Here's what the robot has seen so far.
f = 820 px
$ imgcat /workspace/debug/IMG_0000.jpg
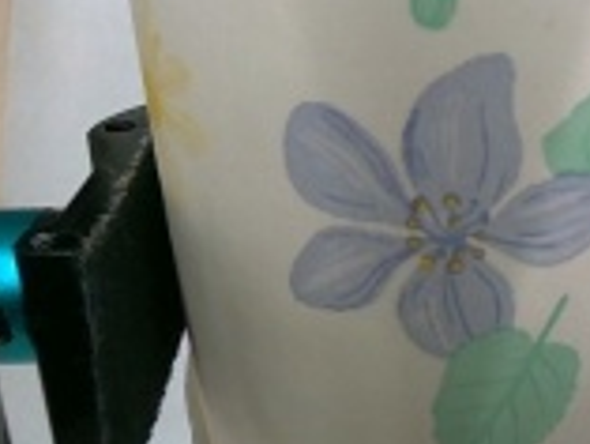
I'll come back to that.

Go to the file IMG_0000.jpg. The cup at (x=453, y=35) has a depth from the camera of six centimetres.
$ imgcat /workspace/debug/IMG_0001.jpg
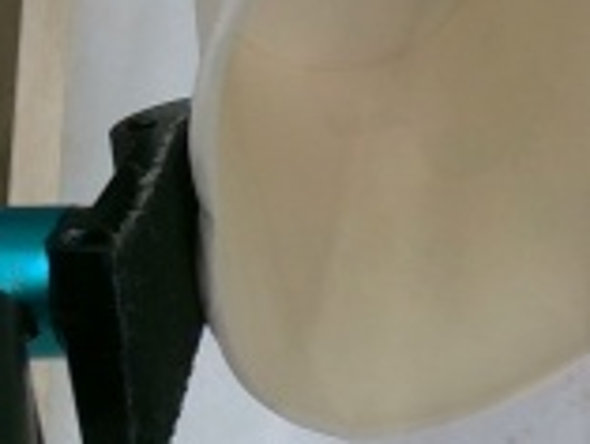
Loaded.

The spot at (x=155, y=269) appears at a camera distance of eight centimetres.
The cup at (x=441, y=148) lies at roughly thirteen centimetres from the camera.
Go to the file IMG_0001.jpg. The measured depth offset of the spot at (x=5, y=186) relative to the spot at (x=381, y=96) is twenty-one centimetres.
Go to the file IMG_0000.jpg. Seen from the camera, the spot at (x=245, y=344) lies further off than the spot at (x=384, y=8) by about two centimetres.
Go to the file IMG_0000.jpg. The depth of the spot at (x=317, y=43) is six centimetres.
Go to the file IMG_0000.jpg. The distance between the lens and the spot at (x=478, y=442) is eight centimetres.
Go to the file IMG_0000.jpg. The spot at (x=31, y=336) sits eight centimetres from the camera.
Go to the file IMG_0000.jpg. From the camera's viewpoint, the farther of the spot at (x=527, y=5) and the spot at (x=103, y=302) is the spot at (x=103, y=302).
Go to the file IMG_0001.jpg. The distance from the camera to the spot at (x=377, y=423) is ten centimetres.
